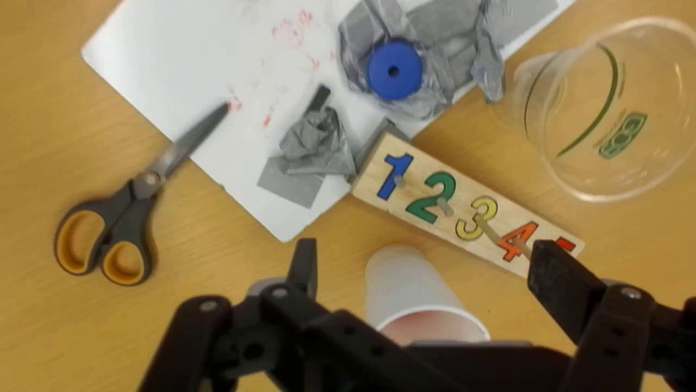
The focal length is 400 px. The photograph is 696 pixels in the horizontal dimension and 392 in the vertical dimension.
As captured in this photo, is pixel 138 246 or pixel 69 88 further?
pixel 138 246

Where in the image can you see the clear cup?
(614, 124)

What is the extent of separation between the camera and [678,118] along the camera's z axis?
0.32 metres

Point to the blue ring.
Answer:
(395, 71)

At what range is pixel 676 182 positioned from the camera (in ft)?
1.14

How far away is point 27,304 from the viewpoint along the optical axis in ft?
1.16

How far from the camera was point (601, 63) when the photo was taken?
30.2 centimetres

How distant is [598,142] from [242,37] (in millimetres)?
290

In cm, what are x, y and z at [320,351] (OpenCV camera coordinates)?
(-0.6, 3.4, 9.0)

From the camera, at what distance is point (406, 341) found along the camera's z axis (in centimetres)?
32.4

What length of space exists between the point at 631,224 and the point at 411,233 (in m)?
0.20

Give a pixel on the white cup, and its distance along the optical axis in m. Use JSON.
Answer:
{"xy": [405, 283], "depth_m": 0.282}

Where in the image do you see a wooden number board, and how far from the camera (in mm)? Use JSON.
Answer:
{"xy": [467, 207], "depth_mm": 320}

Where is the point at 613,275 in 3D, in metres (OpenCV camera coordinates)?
(0.251, 0.073, 0.380)

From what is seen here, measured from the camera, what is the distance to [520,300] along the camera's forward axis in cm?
38.4

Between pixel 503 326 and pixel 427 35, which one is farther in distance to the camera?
pixel 503 326

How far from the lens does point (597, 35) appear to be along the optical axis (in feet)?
0.88

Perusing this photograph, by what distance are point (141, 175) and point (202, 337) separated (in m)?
0.25

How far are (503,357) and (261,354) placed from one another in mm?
65

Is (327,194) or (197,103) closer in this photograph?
(197,103)

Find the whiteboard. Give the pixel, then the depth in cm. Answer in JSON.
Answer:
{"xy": [217, 59], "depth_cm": 27.9}

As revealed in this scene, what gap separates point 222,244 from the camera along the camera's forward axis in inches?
13.48
